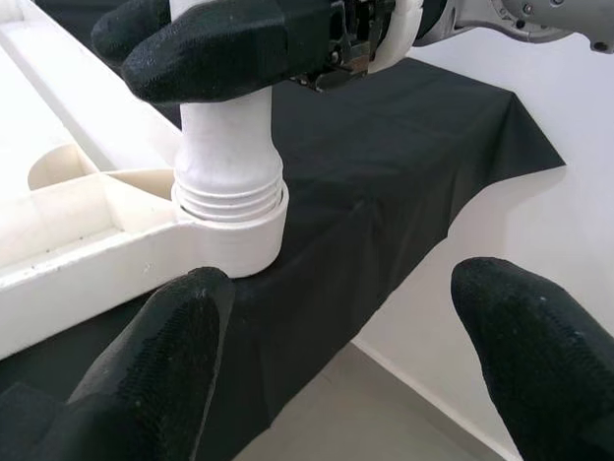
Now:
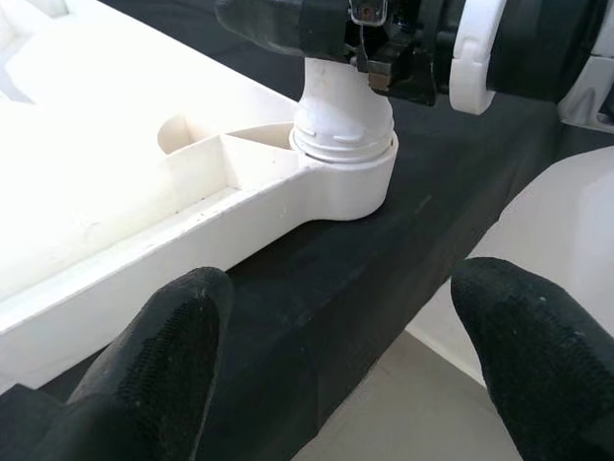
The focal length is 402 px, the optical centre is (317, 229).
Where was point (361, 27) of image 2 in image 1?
moved
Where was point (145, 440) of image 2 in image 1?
on the gripper
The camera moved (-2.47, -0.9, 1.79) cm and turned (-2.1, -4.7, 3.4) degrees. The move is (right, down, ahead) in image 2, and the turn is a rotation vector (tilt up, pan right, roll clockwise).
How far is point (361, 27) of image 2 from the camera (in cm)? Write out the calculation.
Same point in image 1: it moved, so can't triangulate
Estimated depth ≈ 14.3 cm
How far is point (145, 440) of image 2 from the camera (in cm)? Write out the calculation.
Same point in image 1: it moves with the camera, so can't triangulate
Estimated depth ≈ 5.8 cm
